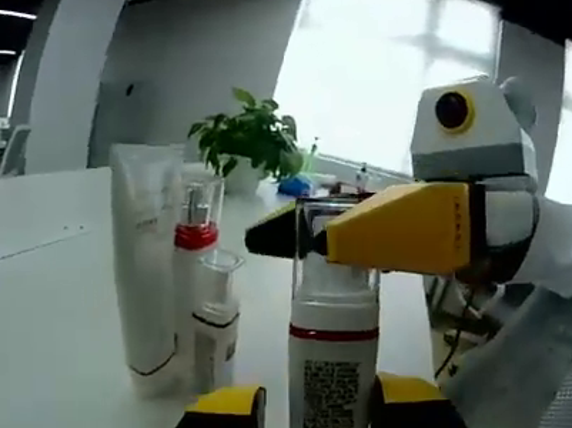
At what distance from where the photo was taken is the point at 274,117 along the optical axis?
0.988 metres

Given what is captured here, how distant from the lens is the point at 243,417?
7.5cm

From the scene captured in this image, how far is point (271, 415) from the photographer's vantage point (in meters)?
0.201

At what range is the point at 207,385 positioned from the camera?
0.199 meters

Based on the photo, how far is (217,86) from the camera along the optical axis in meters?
2.679

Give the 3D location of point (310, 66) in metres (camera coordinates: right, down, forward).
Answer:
(0.190, -1.312, 2.447)

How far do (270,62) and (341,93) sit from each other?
0.720 meters

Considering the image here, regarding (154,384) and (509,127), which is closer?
(509,127)

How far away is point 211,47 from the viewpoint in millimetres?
2651

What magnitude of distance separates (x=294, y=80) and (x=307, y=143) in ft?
1.947

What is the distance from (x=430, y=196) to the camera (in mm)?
73

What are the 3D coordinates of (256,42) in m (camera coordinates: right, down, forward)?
(-0.311, -1.627, 2.520)

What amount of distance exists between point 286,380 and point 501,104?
0.273m

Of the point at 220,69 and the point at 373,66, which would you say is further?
the point at 220,69

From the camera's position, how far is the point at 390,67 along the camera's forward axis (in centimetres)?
222.5

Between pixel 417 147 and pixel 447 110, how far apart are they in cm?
3.4

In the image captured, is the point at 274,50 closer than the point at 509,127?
No

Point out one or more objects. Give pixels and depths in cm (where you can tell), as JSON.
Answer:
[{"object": "white table", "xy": [7, 324]}, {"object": "red-collared bottle", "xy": [193, 254], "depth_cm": 20.4}, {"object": "tall white tube", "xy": [146, 260], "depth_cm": 16.4}, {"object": "small bottle", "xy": [217, 324], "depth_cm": 18.3}]
